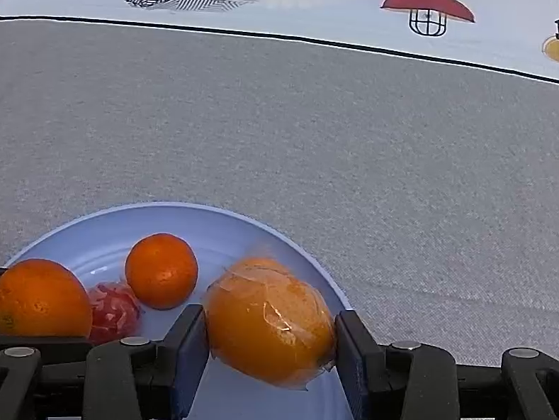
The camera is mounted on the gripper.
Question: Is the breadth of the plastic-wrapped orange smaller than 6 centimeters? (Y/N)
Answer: Y

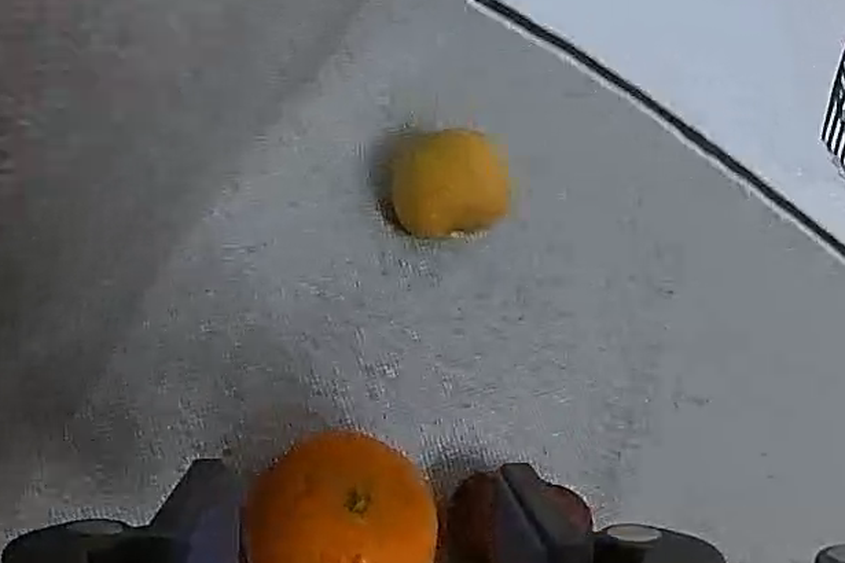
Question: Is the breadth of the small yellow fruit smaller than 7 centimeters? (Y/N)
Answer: Y

